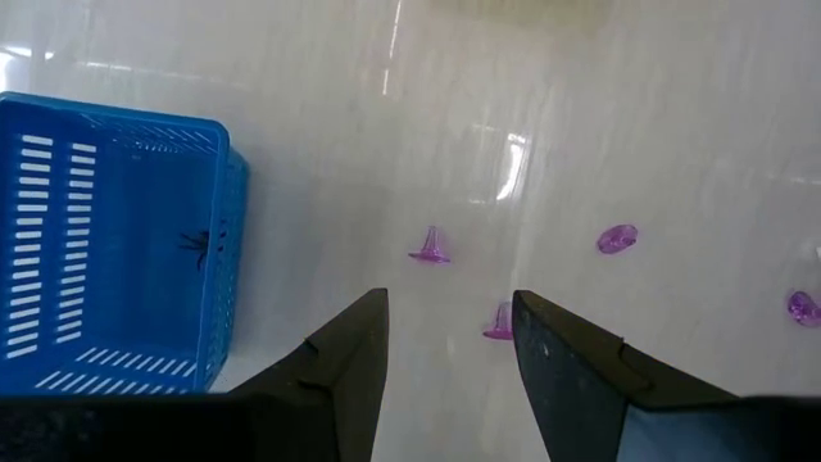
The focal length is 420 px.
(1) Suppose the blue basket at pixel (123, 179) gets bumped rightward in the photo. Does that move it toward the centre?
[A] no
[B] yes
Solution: B
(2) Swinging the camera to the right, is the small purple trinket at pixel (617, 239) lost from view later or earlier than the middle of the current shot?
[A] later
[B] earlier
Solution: A
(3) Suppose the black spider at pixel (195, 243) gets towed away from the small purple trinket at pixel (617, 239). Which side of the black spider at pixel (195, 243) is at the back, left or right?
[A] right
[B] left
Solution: A
